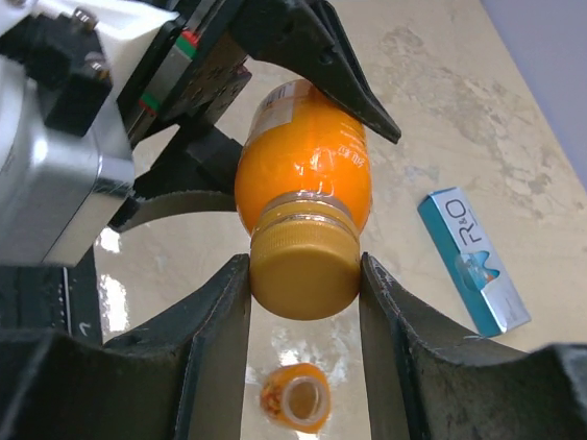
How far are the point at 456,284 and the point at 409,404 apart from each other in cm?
49.8

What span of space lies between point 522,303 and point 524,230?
134mm

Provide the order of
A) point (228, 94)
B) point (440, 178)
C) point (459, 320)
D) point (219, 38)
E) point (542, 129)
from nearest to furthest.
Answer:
point (219, 38) → point (228, 94) → point (459, 320) → point (440, 178) → point (542, 129)

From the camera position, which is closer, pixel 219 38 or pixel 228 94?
pixel 219 38

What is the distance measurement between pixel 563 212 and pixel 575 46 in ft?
0.835

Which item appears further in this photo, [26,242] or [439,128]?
[439,128]

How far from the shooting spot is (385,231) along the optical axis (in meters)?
0.538

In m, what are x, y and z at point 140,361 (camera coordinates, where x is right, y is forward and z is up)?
(-0.016, 0.043, -0.015)

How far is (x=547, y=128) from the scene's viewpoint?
2.147 ft

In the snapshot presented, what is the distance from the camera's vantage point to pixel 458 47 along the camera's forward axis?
2.275 ft

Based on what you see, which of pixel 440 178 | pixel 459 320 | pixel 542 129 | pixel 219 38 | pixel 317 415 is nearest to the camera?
pixel 219 38

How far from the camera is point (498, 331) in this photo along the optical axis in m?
0.470

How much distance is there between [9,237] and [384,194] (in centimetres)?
50.1

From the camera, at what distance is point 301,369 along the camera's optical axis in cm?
37.7

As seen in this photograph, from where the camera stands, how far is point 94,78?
3.38 inches

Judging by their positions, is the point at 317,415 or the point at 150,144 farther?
the point at 150,144

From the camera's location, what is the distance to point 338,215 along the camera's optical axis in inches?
5.78

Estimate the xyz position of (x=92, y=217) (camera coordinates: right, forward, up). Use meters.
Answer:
(-0.050, 0.104, 0.001)

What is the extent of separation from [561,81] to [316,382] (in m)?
0.611

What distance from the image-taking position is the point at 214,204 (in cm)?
20.3

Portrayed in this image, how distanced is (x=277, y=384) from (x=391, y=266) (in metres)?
0.221

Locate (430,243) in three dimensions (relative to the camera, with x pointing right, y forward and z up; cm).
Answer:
(18.2, 54.0, -3.1)

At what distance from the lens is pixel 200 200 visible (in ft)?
0.640
